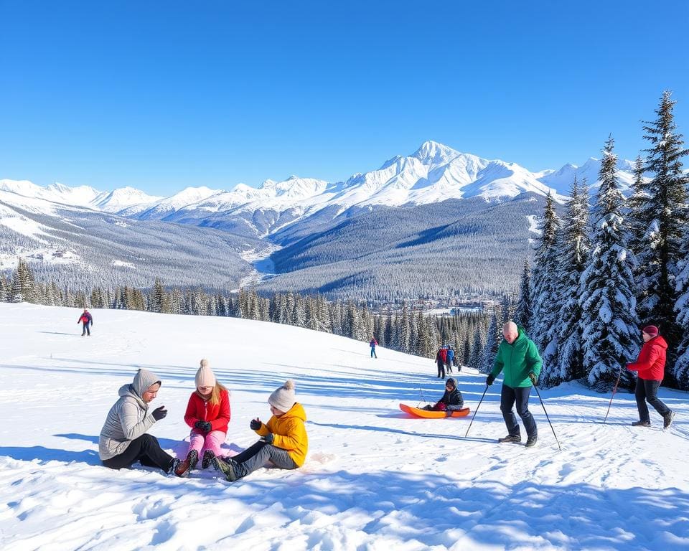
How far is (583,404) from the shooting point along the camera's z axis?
40.7ft

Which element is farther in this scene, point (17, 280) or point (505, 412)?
point (17, 280)

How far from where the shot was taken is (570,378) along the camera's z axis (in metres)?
19.8

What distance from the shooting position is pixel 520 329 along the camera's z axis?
7359mm

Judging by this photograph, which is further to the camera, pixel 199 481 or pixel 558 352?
pixel 558 352

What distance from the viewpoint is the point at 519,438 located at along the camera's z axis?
7.44 meters

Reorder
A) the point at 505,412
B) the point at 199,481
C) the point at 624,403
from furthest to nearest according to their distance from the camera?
the point at 624,403 → the point at 505,412 → the point at 199,481

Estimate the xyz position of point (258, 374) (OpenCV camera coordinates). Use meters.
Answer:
(-3.84, 4.41, 18.02)

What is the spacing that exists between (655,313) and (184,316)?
40729 mm

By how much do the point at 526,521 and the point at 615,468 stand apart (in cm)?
275

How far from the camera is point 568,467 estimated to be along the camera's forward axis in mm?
5996

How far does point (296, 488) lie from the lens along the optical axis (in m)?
5.01

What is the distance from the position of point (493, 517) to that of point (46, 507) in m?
4.66

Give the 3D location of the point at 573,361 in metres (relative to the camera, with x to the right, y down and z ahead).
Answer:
(11.15, 4.18, 19.64)

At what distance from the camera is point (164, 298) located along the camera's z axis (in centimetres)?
7925

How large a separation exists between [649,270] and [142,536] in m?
20.9

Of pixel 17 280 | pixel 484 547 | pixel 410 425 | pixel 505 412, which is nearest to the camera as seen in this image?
pixel 484 547

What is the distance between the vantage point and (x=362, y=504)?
459 cm

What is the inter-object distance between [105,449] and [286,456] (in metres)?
2.37

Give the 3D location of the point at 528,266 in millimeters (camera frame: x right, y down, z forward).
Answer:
(15456, -753, 33812)

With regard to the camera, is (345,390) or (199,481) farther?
(345,390)

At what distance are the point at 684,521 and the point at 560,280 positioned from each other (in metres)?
21.1

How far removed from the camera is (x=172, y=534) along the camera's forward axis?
373cm
